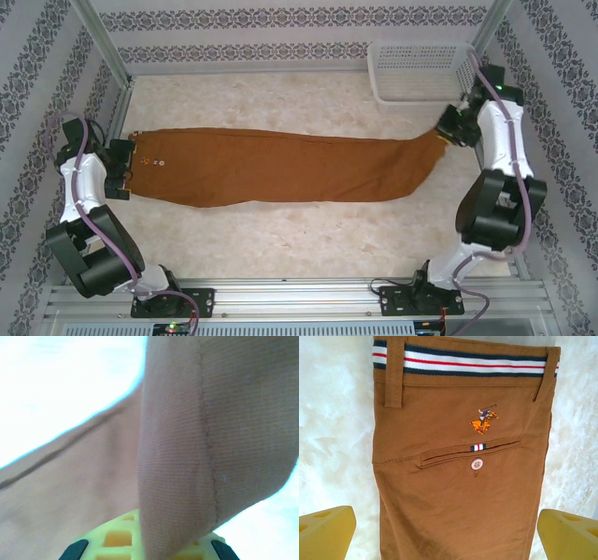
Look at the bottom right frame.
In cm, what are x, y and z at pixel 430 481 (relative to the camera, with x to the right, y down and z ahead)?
(-1.6, 3.4, 19.5)

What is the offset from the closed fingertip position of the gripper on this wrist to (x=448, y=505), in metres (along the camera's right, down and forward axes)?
(0.003, 0.032, 0.125)

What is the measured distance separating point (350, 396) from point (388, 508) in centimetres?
11.3

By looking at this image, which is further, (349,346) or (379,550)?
(379,550)

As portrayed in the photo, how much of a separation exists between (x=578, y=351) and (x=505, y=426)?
0.164 meters

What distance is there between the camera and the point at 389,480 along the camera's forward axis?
176 millimetres

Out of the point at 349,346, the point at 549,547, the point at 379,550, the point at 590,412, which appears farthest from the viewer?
the point at 590,412

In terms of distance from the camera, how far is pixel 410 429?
16.6 cm

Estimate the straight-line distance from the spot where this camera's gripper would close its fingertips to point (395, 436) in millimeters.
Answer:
94

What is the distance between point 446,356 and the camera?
0.503 ft

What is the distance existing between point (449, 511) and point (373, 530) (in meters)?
0.091

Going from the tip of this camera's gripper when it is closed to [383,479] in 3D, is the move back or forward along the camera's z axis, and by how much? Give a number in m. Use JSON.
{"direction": "forward", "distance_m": 0.079}

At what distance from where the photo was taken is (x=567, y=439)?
312 millimetres

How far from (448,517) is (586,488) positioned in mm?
368

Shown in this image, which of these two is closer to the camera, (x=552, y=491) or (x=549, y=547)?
(x=549, y=547)

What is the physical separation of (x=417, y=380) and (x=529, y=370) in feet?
0.373

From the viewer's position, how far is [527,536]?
315 millimetres

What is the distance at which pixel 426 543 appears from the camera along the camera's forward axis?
0.739ft

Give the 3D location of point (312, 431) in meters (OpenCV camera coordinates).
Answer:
(-0.112, -0.015, 0.153)

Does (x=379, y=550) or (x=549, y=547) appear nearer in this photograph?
(x=549, y=547)

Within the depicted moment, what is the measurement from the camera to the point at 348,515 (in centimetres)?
9.0

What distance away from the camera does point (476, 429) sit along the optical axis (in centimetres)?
19.4

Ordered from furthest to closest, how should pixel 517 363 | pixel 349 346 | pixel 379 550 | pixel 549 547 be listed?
pixel 379 550
pixel 517 363
pixel 349 346
pixel 549 547

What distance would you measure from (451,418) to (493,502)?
0.139 m

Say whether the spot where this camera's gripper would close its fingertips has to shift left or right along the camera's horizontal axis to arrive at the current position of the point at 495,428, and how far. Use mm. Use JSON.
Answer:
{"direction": "right", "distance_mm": 54}

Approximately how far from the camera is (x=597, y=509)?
0.483m

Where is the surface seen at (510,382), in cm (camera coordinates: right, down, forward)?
(6.5, -6.7, 18.2)
